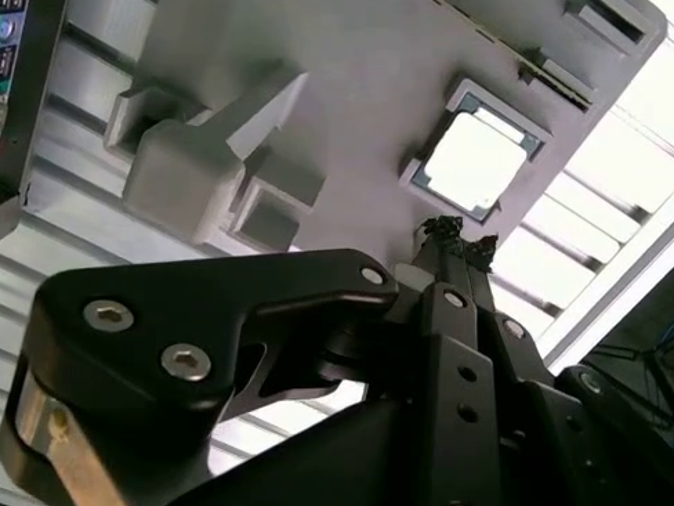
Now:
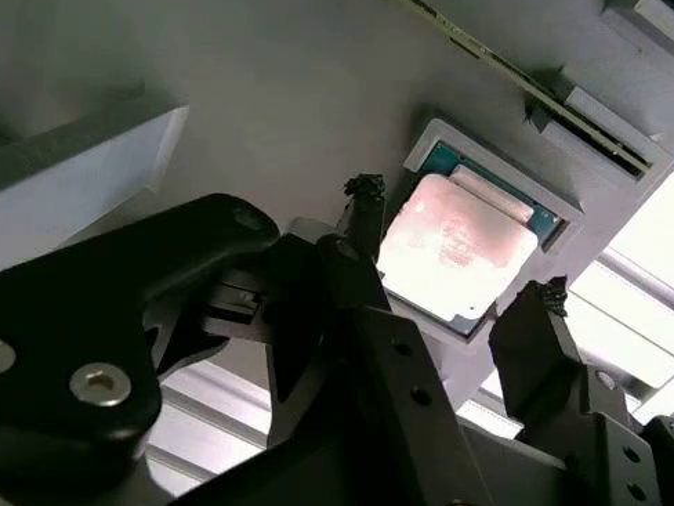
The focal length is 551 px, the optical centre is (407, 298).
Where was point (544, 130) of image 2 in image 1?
[530, 84]
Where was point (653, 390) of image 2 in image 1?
[603, 265]
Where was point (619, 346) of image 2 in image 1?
[579, 232]
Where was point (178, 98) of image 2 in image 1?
[304, 67]
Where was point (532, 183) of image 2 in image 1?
[523, 118]
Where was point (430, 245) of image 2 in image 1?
[461, 158]
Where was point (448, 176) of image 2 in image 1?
[472, 114]
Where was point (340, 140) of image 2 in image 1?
[404, 93]
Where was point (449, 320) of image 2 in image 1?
[470, 210]
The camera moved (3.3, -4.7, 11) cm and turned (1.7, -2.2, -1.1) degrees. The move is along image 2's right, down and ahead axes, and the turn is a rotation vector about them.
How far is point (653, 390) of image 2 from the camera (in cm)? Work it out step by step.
Match in image 1: (603, 265)
Lens distortion: small
Without the rotation = (603, 265) rotated by (-1.7, 2.2, 1.1) degrees = (627, 285)
Disparity in y = 285 − 390 = -105 px
Pixels from centre = 285 − 298 = -13 px
Depth = (focal length × move down − pixels from centre × move ahead) / disparity = (551 × (-4.7) − (-13) × 11) / (-105) = (-2589.7 − (-143)) / (-105) = -2446.7 / (-105) = 23.3 cm
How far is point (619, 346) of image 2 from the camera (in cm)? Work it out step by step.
Match in image 1: (579, 232)
Lens distortion: small
Without the rotation = (579, 232) rotated by (-1.7, 2.2, 1.1) degrees = (603, 251)
Disparity in y = 251 − 346 = -95 px
Pixels from centre = 251 − 298 = -47 px
Depth = (focal length × move down − pixels from centre × move ahead) / disparity = (551 × (-4.7) − (-47) × 11) / (-95) = (-2589.7 − (-517)) / (-95) = -2072.7 / (-95) = 21.8 cm
